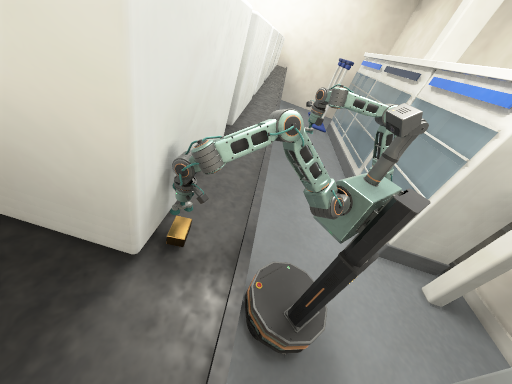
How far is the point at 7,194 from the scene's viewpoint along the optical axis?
55.5 centimetres

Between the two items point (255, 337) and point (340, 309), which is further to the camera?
point (340, 309)

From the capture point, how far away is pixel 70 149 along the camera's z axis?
0.443m

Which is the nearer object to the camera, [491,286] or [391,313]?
[391,313]

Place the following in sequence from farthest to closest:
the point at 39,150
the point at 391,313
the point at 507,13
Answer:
the point at 507,13 → the point at 391,313 → the point at 39,150

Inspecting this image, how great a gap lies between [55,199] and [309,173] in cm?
71.7

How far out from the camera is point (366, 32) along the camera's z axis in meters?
6.058

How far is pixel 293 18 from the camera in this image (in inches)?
240.35

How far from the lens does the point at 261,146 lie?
618 millimetres

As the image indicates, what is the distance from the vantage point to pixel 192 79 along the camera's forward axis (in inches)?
23.67

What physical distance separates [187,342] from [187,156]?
0.485 metres

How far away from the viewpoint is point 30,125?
1.387 feet

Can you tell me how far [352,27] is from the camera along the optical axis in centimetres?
603.8

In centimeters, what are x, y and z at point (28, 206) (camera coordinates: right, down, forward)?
(-61.7, 3.9, 57.2)

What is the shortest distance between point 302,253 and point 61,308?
1.931 metres

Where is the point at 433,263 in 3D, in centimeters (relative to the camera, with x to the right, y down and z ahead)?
(202.3, 81.5, 240.4)

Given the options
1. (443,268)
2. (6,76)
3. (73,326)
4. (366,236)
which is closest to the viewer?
(6,76)

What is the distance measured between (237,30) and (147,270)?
98.2cm

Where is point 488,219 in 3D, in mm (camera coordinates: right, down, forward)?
(2208, 261, 2003)

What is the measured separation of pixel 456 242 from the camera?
7.247 feet

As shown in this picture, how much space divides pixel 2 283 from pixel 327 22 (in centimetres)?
797.9

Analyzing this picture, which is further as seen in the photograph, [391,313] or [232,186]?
[391,313]

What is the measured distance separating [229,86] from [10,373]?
118.1 centimetres
